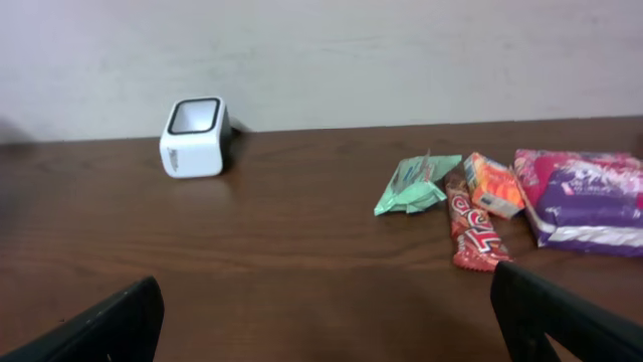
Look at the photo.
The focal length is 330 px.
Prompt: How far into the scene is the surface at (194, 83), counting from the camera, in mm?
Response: 582 millimeters

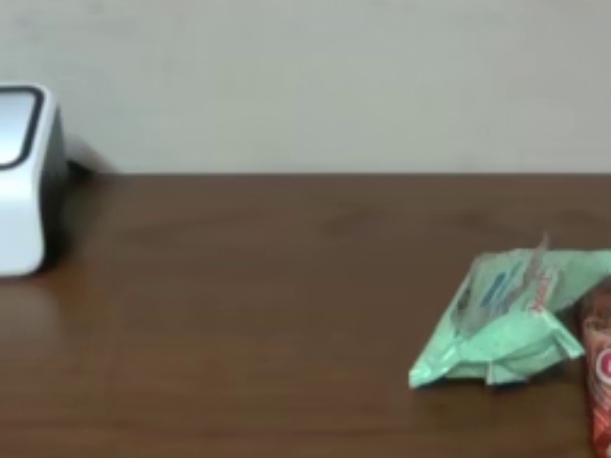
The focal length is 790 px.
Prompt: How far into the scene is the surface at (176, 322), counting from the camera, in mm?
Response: 438 millimeters

